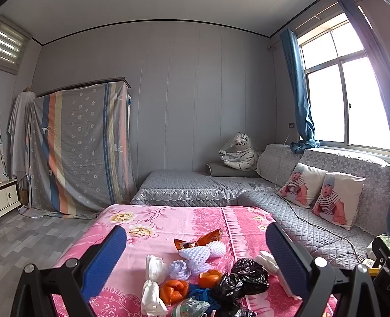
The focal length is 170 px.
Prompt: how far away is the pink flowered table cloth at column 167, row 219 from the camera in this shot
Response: Approx. 25.7 in.

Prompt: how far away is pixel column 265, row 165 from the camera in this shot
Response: Approx. 87.5 in.

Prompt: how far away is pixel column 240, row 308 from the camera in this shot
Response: Approx. 9.0 in.

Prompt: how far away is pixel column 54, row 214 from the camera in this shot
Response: Approx. 64.0 in.

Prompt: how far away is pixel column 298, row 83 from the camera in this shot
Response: Approx. 70.1 in.

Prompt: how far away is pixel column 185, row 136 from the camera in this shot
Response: Approx. 97.3 in.

